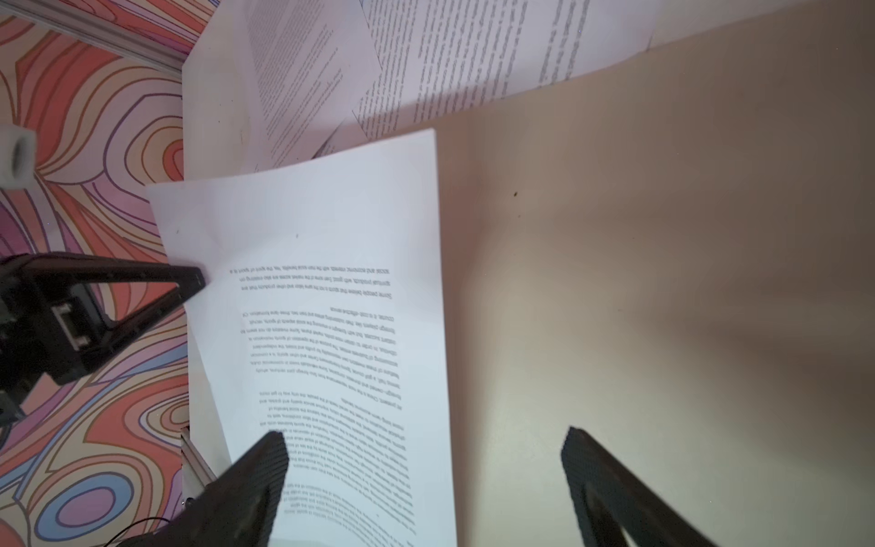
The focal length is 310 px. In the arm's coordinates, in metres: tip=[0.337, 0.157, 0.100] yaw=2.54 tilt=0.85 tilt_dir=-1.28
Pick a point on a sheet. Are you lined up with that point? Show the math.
Sheet: pixel (311, 242)
Spot straight below the gripper: (530, 377)
Offset right in the picture ≈ -0.114 m
Offset up in the picture ≈ 0.071 m
Picture right, in the arm's axes = (cos(yaw), sin(yaw)) = (cos(2.54), sin(2.54)) = (-0.824, 0.566)
Picture up, in the arm's axes = (-sin(yaw), cos(yaw)) = (-0.566, -0.824)
Move = offset right × picture right + offset up × picture up = -0.114 × (-0.824, 0.566) + 0.071 × (-0.566, -0.824) = (0.054, -0.123) m
Goal = tip + move = (0.337, 0.157) + (0.054, -0.123) = (0.391, 0.034) m
Distance to move = √(0.054² + (-0.123)²) = 0.134 m
Lined up (within 0.02 m)? 0.134 ≥ 0.02, so no
